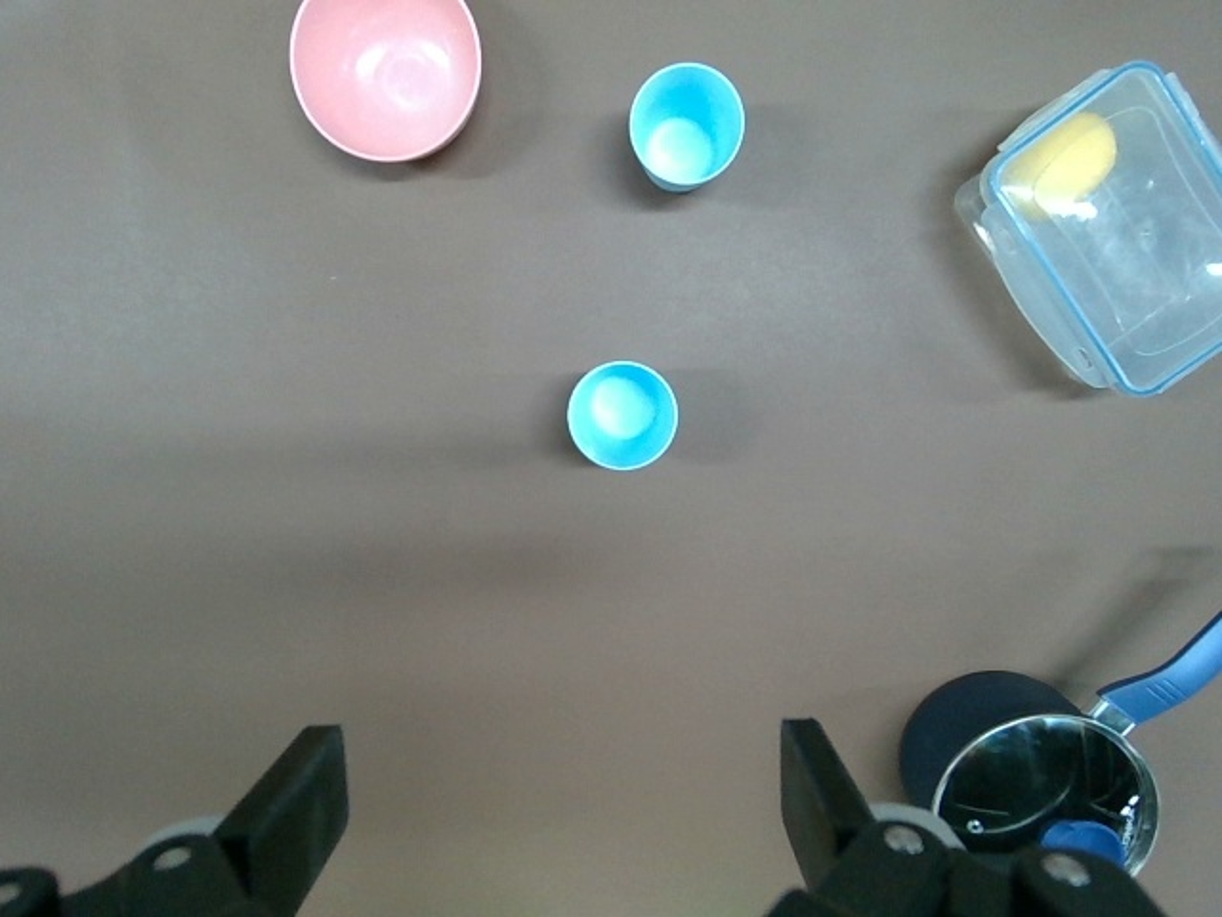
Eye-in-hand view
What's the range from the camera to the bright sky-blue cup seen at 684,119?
Roughly 0.545 m

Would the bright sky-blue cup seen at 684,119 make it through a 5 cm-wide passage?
No

